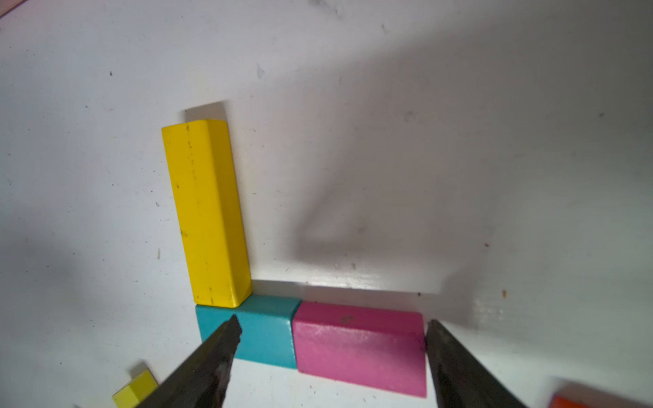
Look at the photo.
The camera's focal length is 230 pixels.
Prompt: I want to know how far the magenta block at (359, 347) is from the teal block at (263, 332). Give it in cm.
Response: 5.0

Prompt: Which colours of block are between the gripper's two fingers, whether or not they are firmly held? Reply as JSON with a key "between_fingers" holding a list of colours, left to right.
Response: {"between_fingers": ["teal", "magenta"]}

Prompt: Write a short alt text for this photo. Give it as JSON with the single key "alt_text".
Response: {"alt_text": "Dark gripper fingers on either side of colourful blocks on a scuffed white surface"}

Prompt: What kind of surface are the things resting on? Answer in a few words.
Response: A scuffed white surface

